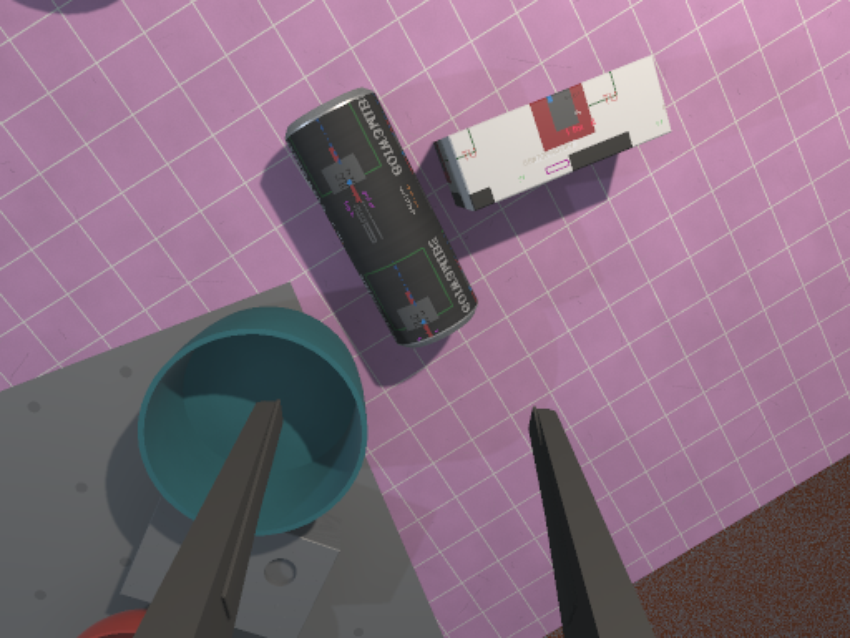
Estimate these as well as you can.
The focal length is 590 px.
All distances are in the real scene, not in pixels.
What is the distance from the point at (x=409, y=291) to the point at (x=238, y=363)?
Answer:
Approximately 4.8 inches.
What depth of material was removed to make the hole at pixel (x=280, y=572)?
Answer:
Approximately 0.2 inches.
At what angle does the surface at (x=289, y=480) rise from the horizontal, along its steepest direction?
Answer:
Approximately 86 deg.
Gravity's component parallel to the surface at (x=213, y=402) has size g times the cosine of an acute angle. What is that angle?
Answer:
Approximately 90 deg.
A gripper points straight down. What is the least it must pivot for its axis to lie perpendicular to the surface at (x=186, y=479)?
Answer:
Approximately 89 deg.
